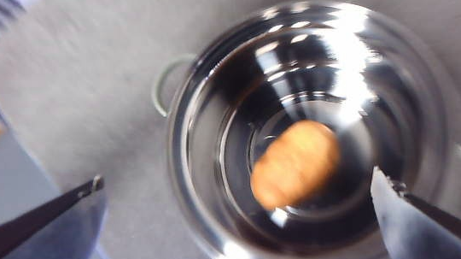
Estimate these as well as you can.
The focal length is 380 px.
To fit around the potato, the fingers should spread 5.9 cm.
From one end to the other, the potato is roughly 9.2 cm.
